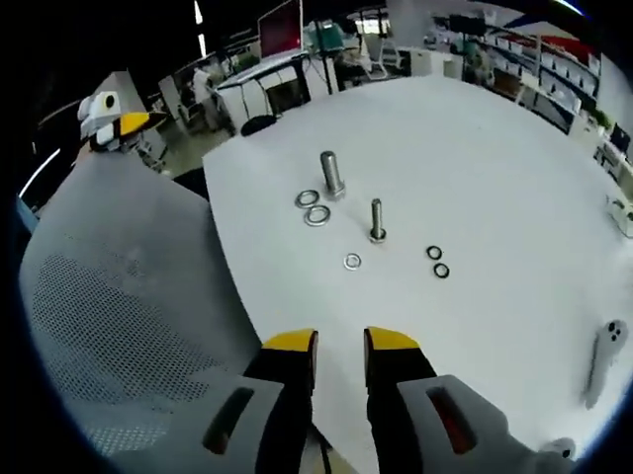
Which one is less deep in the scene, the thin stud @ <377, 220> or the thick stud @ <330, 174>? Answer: thin stud
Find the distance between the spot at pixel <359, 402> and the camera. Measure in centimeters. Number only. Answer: 14.1
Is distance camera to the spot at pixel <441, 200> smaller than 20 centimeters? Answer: Nope
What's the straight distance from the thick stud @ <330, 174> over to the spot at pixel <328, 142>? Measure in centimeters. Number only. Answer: 17.0
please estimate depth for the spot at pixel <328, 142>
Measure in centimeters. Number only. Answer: 38.6
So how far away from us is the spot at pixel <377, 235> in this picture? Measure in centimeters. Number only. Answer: 22.8
